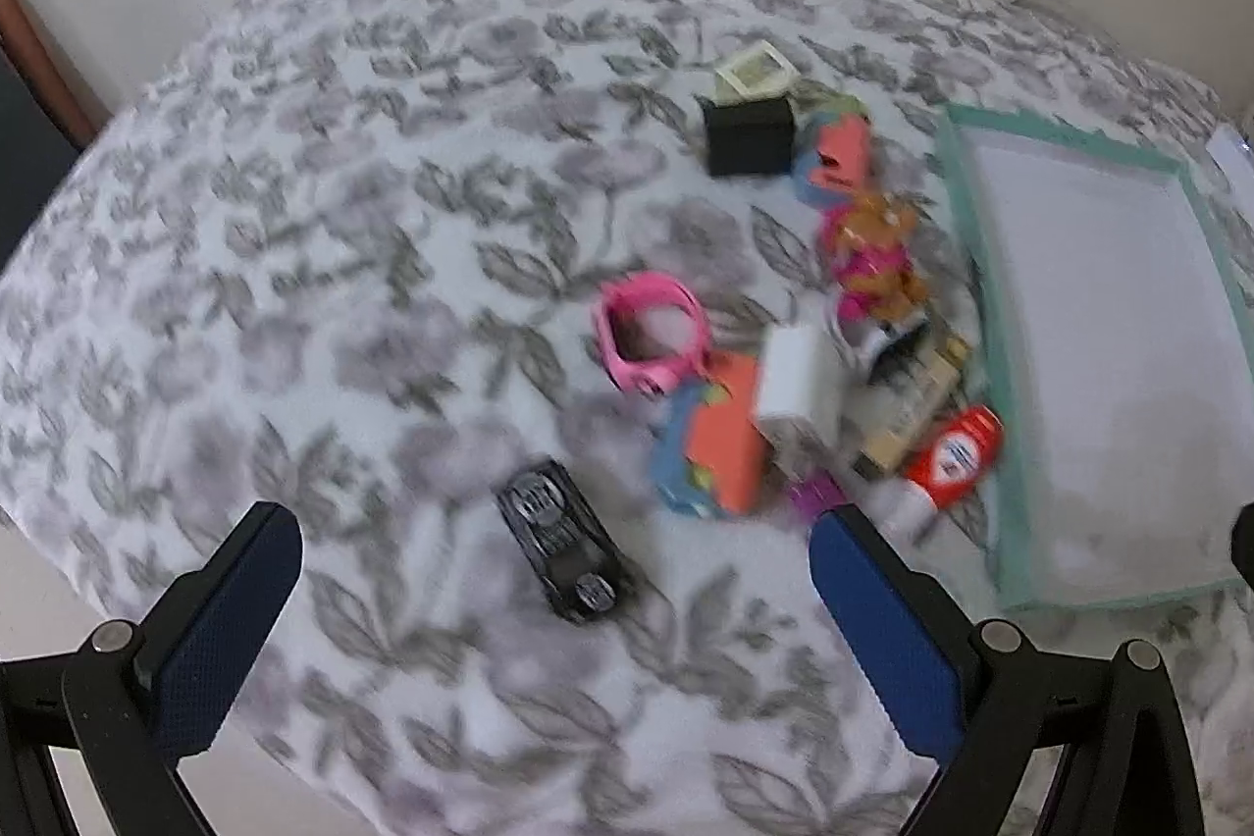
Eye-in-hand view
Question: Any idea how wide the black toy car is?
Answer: About 1.3 inches.

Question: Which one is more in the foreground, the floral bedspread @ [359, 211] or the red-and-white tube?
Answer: The red-and-white tube.

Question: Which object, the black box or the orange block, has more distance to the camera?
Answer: The black box.

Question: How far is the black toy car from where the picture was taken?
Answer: About 8.8 inches.

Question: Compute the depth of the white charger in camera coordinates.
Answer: About 8.7 inches.

